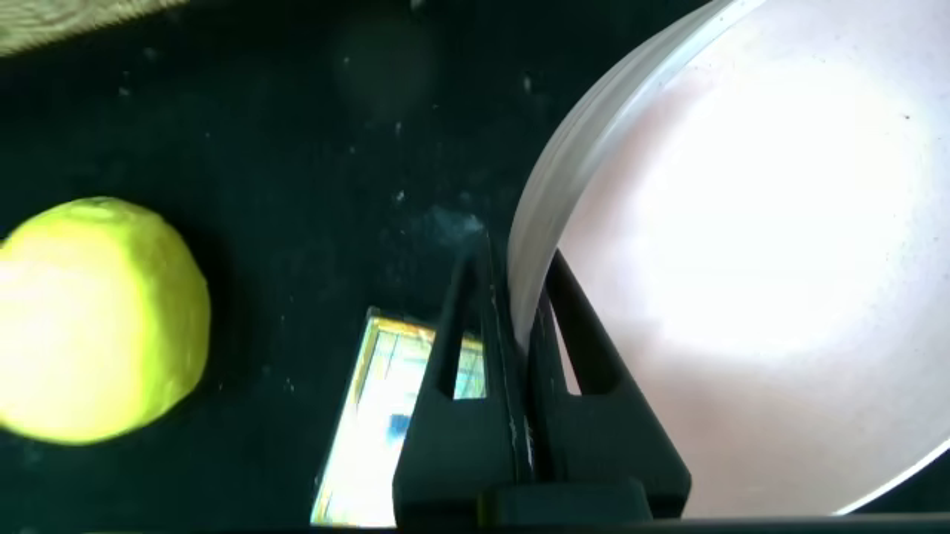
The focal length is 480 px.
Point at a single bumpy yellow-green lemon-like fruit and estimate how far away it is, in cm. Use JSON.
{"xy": [91, 321], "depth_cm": 13.7}
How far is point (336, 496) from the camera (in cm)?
20.2
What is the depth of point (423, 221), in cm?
20.5
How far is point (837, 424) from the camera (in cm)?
14.3
